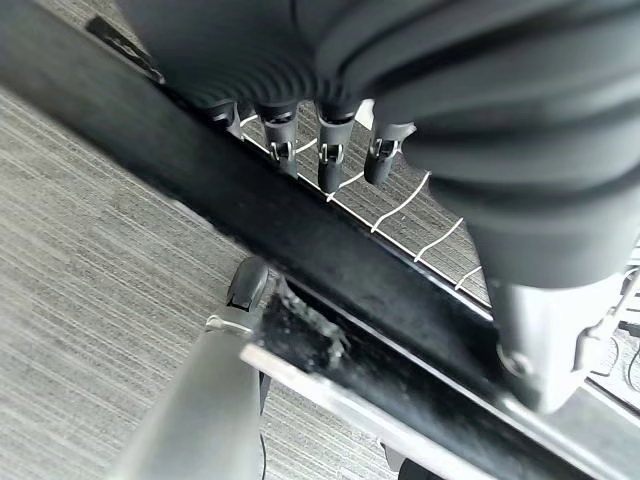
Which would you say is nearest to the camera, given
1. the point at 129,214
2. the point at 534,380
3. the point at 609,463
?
the point at 534,380

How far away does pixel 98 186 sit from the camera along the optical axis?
0.60m

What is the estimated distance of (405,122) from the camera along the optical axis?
0.06 metres

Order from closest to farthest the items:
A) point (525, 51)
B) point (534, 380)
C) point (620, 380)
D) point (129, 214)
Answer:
point (525, 51) → point (534, 380) → point (129, 214) → point (620, 380)

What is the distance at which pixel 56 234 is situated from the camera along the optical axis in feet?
1.97

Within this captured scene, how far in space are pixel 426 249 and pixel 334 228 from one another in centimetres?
65.3

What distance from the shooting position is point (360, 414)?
0.09 meters

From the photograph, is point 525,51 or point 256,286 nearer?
point 525,51

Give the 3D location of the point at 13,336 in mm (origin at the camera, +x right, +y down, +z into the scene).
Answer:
(-615, 150, 604)

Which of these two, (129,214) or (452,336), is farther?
(129,214)

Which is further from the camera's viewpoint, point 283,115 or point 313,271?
point 283,115

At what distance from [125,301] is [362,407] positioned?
67.9 centimetres

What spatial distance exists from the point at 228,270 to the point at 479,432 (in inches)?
23.89

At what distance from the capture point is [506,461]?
0.09 meters

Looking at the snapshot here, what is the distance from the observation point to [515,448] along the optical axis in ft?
0.30

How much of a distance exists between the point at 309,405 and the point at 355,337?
674 millimetres

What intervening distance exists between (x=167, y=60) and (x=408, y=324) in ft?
0.28

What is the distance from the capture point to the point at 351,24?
47 mm

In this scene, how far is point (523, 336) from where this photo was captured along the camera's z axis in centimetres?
6.7

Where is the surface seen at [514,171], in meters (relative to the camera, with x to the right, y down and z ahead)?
(0.028, -0.013, 0.046)

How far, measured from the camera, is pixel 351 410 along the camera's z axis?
0.09m

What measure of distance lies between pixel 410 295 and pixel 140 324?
27.04 inches

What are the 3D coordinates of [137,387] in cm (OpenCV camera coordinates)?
(-38.8, 26.1, 63.9)
